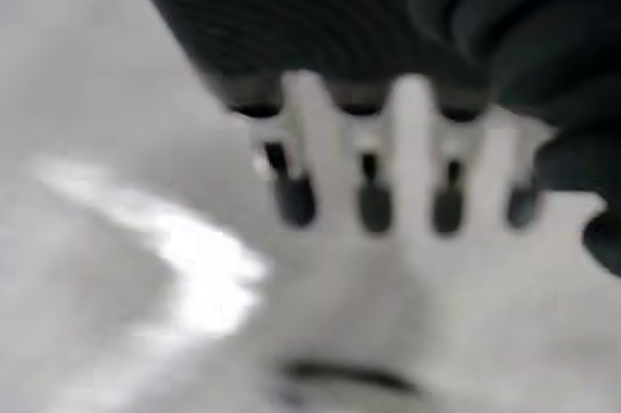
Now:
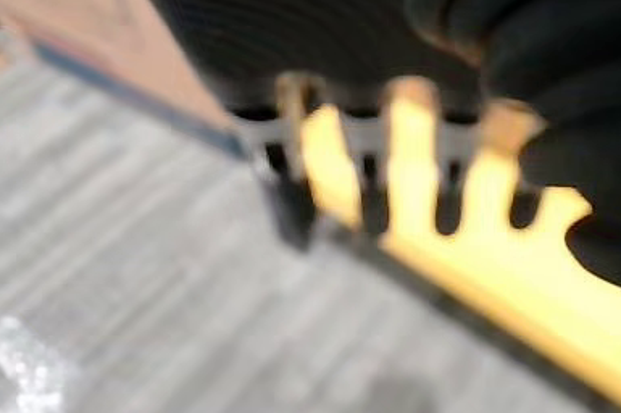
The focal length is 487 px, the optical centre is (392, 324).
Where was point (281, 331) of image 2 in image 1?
hidden
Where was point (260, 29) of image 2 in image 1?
on the gripper
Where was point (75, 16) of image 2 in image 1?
out of view
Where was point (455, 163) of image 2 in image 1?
on the gripper
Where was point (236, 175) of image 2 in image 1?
out of view
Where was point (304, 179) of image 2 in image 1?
on the gripper
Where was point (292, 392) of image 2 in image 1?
[469, 284]
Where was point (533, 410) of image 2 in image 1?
out of view
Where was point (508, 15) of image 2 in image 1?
on the gripper
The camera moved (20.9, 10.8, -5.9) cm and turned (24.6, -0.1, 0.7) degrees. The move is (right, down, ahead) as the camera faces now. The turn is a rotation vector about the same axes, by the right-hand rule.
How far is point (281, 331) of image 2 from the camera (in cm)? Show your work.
Same point in image 1: hidden, so can't triangulate
Depth ≈ 62.0 cm
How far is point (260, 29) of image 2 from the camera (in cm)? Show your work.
Same point in image 1: it moves with the camera, so can't triangulate
Depth ≈ 8.5 cm
